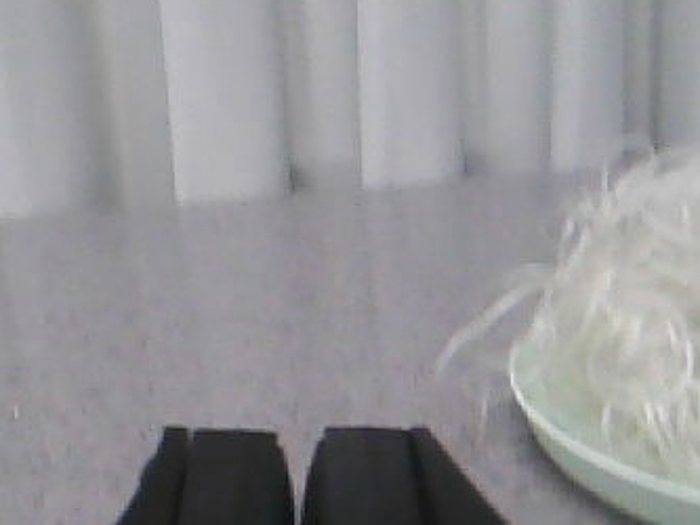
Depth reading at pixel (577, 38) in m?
0.695

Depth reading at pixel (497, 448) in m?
0.356

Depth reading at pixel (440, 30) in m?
0.697

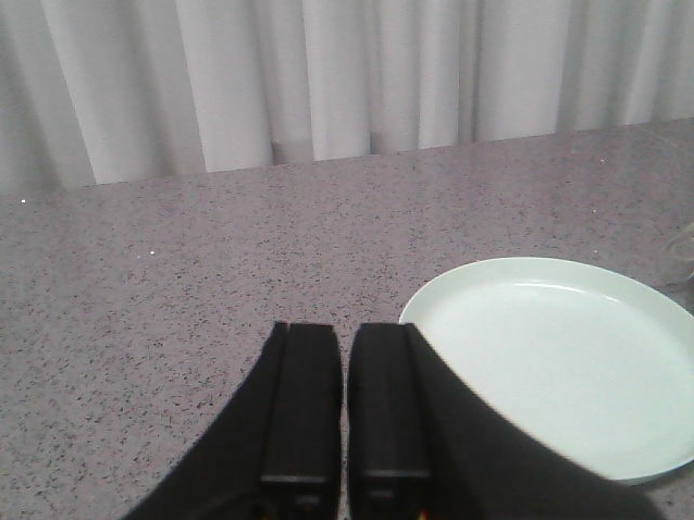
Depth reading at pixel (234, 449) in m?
0.074

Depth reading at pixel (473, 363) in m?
0.336

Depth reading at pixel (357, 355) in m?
0.104

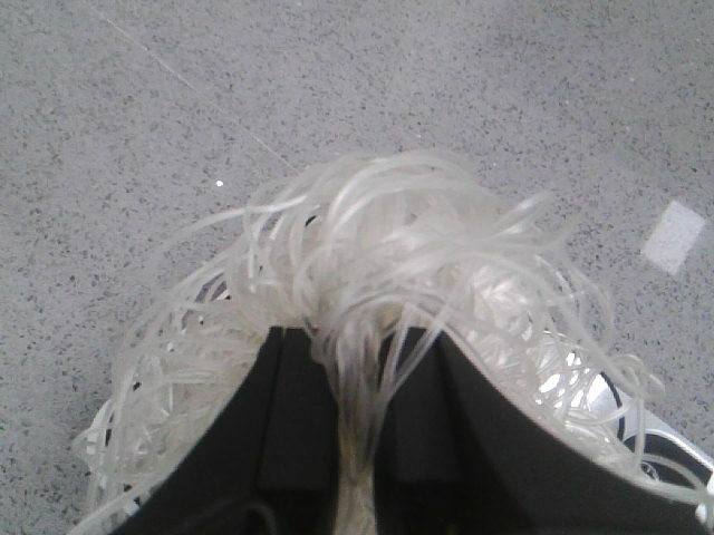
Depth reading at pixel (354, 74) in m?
0.311

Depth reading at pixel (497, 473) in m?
0.068

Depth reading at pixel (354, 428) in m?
0.097

